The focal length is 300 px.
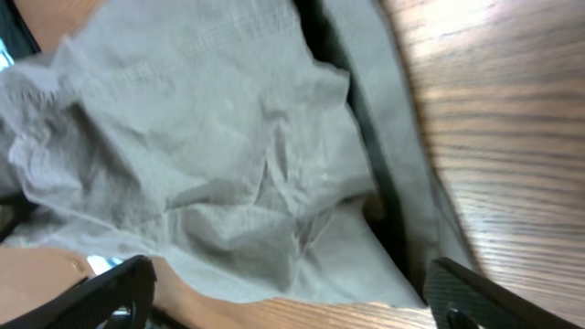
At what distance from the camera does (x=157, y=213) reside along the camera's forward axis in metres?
0.32

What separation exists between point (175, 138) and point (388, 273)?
0.22 meters

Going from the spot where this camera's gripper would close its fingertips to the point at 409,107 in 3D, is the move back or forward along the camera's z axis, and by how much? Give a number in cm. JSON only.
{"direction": "forward", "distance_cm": 6.9}

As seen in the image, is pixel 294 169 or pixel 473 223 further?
pixel 294 169

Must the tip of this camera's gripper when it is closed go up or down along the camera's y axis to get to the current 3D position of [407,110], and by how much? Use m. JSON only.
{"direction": "up", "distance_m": 0.064}

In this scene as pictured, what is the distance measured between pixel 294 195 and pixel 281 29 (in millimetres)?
117

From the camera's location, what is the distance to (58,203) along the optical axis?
1.156ft

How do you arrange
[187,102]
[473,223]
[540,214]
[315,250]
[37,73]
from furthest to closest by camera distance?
[37,73] → [187,102] → [315,250] → [473,223] → [540,214]

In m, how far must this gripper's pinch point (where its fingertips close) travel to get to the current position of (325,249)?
0.12

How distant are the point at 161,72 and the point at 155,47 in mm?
20

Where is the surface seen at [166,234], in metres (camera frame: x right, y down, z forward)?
(-0.129, 0.075, 0.310)

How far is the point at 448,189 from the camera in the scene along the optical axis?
0.17 m

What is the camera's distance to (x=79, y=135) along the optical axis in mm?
339

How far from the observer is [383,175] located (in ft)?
0.61

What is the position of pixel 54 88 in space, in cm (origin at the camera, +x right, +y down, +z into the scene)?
(-27.3, -8.7, 34.1)

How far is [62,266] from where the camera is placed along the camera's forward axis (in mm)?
890

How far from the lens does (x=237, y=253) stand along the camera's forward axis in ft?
0.91

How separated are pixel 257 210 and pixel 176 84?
12.7 centimetres

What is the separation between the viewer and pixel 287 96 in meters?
0.20

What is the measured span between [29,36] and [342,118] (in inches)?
20.02

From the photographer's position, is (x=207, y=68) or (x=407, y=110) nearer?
(x=407, y=110)

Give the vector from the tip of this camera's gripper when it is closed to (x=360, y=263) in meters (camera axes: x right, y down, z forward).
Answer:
(0.047, 0.031, 0.099)

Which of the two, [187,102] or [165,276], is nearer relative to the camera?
[187,102]

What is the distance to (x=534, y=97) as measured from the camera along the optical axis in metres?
0.13

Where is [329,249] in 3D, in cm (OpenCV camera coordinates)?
(2.8, 6.1, 20.7)

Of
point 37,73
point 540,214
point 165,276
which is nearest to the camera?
point 540,214
